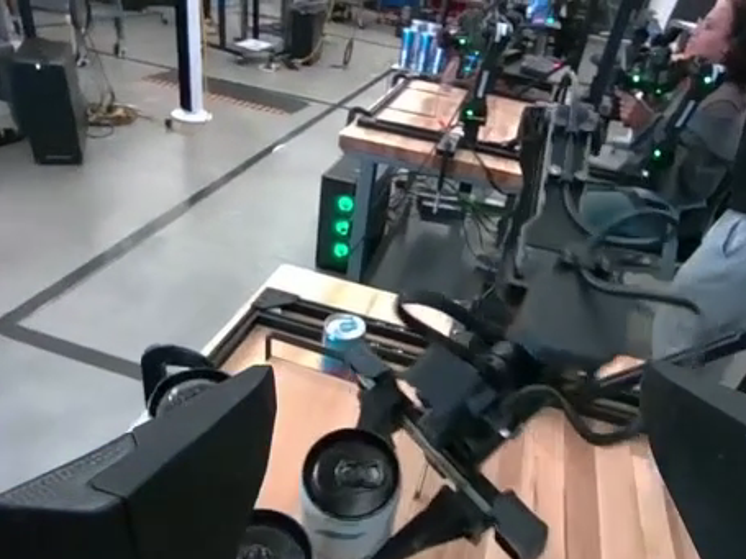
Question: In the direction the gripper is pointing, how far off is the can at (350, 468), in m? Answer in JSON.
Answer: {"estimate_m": 0.152}

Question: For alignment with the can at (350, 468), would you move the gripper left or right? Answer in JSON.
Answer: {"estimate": "left"}

